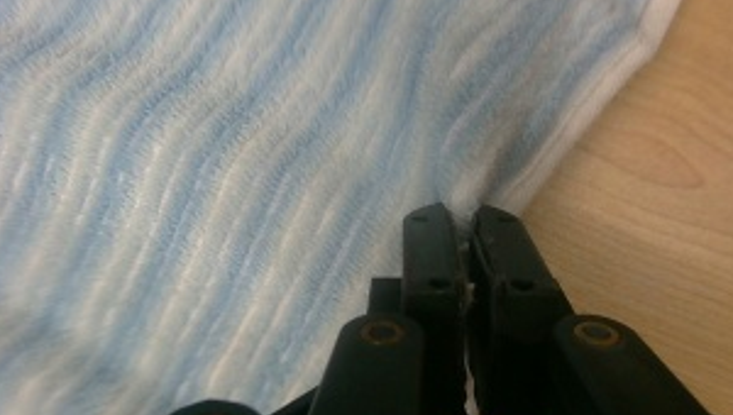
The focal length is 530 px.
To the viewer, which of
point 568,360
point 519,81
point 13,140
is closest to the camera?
point 568,360

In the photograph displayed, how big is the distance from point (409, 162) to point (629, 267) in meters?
0.061

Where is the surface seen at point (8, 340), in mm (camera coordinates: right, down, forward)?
(-82, 31, 126)

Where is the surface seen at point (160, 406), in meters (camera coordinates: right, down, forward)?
(-0.045, 0.044, 0.118)

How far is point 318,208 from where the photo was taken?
11.6 centimetres

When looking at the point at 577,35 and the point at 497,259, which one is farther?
the point at 577,35

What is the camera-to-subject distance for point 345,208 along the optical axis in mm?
116

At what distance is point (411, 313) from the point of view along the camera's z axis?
77 mm

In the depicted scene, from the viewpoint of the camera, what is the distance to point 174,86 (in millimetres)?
126

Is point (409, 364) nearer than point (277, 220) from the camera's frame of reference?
Yes

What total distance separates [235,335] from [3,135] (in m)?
0.073

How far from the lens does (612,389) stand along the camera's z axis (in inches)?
2.27

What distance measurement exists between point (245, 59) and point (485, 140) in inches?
2.30

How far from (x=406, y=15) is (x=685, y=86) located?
73mm

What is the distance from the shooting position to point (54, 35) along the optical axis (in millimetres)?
147

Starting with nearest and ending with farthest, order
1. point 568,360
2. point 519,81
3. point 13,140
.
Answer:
1. point 568,360
2. point 519,81
3. point 13,140

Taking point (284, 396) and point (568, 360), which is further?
point (284, 396)

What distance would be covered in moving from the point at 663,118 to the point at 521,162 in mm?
49

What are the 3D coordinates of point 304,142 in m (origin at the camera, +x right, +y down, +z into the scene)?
(-0.014, -0.014, 0.120)

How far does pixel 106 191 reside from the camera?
0.417ft

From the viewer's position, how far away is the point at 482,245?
3.51 inches

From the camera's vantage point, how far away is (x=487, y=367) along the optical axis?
0.255ft

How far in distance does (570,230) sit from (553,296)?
0.060m
